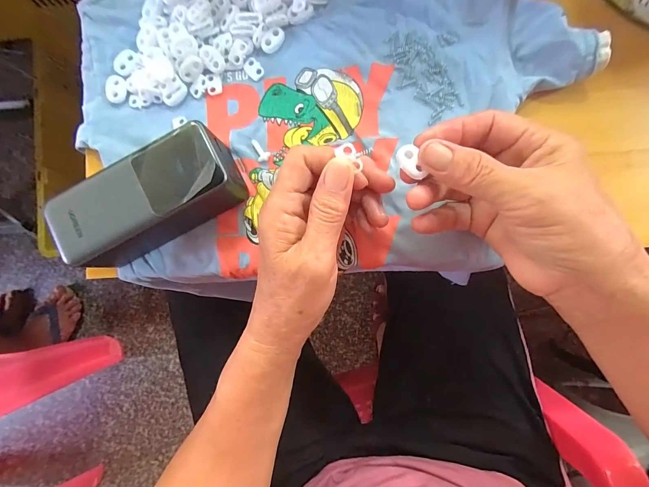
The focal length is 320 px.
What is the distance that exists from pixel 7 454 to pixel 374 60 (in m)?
1.22

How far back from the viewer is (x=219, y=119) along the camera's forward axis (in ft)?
0.90

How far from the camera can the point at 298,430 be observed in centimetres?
38.1

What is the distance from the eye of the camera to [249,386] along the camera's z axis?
22.0 centimetres

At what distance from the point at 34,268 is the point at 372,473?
0.97 m

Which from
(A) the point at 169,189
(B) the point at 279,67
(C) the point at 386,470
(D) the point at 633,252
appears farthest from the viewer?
(C) the point at 386,470

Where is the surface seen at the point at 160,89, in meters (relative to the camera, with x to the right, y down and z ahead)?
(-0.137, -0.129, 0.271)

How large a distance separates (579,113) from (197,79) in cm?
30.6

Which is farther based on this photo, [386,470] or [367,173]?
[386,470]

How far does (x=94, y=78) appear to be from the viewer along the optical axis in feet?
0.93

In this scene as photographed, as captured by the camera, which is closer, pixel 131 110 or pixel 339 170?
pixel 339 170

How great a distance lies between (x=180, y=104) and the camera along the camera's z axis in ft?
0.90

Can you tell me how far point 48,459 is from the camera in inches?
32.46

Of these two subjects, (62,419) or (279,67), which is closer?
(279,67)

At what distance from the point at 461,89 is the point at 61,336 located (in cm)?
99.3

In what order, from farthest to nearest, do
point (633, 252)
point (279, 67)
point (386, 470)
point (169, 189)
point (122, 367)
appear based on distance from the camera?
point (122, 367) > point (386, 470) > point (279, 67) > point (169, 189) > point (633, 252)

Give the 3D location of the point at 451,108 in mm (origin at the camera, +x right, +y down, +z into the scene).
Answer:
(101, -107, 258)

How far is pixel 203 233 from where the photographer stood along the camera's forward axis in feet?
0.89

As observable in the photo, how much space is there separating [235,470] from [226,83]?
30.4 centimetres

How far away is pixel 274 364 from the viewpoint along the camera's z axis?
0.711 ft

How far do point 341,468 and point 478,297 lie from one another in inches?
9.31

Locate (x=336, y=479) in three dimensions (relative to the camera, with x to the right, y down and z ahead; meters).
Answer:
(0.012, 0.237, 0.326)

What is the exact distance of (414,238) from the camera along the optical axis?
0.831ft
